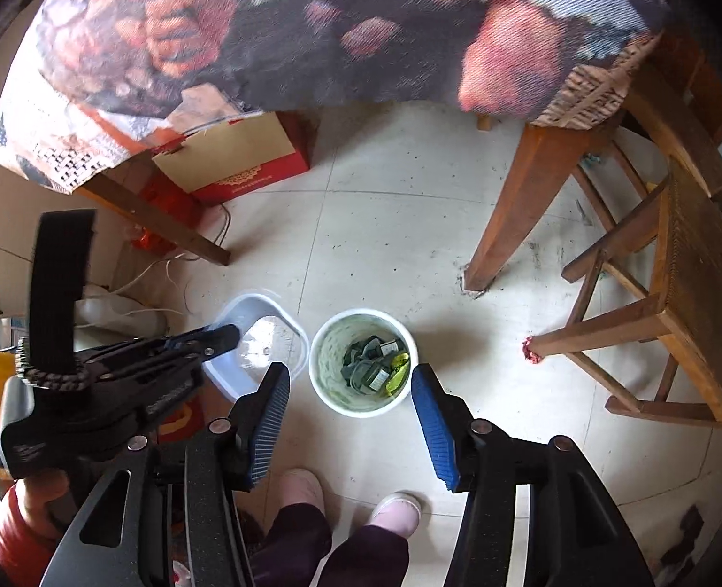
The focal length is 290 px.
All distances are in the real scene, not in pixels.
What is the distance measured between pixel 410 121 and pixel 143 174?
1011 mm

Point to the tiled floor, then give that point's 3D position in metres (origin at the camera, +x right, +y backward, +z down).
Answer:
(403,233), at (0.104, -0.694, -0.146)

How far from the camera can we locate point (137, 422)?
81 mm

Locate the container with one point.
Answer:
(262,346)

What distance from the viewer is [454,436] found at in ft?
0.25

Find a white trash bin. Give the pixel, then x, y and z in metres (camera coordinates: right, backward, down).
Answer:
(363,363), at (0.006, -0.597, 0.146)

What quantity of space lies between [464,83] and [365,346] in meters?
0.55

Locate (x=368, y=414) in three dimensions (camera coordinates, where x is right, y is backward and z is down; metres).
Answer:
(0.014, -0.441, 0.196)

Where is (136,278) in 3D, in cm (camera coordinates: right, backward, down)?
(-81.9, -82.4, -6.0)

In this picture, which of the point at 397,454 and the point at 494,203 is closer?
the point at 397,454

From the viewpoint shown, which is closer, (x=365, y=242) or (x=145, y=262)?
(x=365, y=242)

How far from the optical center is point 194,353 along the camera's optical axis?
150 millimetres

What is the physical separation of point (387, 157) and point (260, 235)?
1.387 ft

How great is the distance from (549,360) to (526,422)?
0.15 meters

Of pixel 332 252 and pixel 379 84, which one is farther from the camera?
pixel 332 252

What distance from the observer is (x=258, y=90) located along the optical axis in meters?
0.14

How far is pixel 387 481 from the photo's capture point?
562 mm

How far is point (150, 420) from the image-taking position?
0.285ft

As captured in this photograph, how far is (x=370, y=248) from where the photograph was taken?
0.70 meters

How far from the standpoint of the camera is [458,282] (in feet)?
2.10
